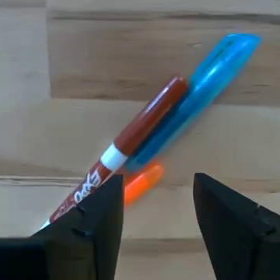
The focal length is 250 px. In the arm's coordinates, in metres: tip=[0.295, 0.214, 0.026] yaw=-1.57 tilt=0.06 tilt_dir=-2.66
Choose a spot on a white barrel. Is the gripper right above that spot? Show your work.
White barrel: at (116, 155)
Going straight down, the gripper lands at: (155, 149)
Offset right in the picture ≈ -0.021 m
Offset up in the picture ≈ -0.003 m
Picture right, in the arm's axes = (cos(yaw), sin(yaw)) = (cos(-1.57), sin(-1.57)) = (0.001, -1.000)
Picture up, in the arm's axes = (-sin(yaw), cos(yaw)) = (1.000, 0.001)
Move = offset right × picture right + offset up × picture up = -0.021 × (0.001, -1.000) + (-0.003) × (1.000, 0.001) = (-0.003, 0.021) m
New position = tip + move = (0.295, 0.214) + (-0.003, 0.021) = (0.292, 0.235) m
Distance to move = √((-0.003)² + 0.021²) = 0.021 m
Lined up (within 0.02 m)? 0.021 ≥ 0.02, so no
